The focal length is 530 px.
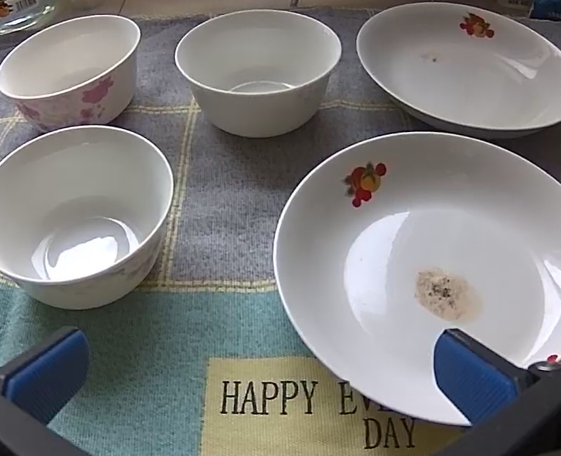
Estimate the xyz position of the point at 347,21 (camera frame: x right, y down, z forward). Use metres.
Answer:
(0.063, -0.190, 0.463)

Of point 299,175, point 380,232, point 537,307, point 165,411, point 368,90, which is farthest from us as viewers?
point 368,90

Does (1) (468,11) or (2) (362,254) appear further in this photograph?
(1) (468,11)

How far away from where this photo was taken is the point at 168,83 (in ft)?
1.319

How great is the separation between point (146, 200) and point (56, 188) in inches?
2.30

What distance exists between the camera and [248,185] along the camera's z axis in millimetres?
329

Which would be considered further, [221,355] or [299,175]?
[299,175]

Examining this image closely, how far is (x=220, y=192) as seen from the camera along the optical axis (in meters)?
0.326

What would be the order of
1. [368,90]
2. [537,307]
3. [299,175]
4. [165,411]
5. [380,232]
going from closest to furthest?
[165,411] → [537,307] → [380,232] → [299,175] → [368,90]

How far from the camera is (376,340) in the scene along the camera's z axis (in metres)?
0.253

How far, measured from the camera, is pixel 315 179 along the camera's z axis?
29.0 centimetres

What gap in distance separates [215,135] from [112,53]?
0.112 metres

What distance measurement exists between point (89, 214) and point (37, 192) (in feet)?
0.111

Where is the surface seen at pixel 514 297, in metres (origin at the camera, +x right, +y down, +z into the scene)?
(0.127, 0.038, 0.267)

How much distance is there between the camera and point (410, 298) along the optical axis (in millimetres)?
270

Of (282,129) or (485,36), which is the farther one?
(485,36)

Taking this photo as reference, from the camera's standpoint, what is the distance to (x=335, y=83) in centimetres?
39.5

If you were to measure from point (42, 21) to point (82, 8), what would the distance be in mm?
47

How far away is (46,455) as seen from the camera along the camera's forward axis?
0.219 feet

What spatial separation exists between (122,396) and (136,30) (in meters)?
0.252

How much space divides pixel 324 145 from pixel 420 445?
205mm

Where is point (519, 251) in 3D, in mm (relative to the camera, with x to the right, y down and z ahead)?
(138, 15, 285)

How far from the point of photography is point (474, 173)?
30.7 cm
